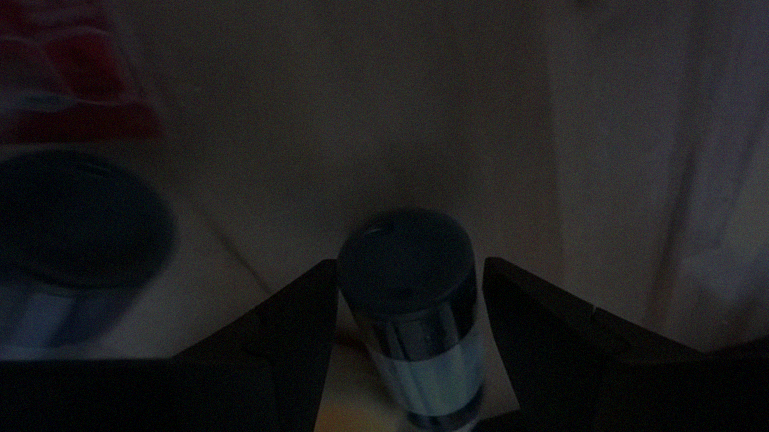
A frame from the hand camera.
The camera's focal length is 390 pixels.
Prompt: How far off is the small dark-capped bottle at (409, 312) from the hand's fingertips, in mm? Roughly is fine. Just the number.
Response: 22

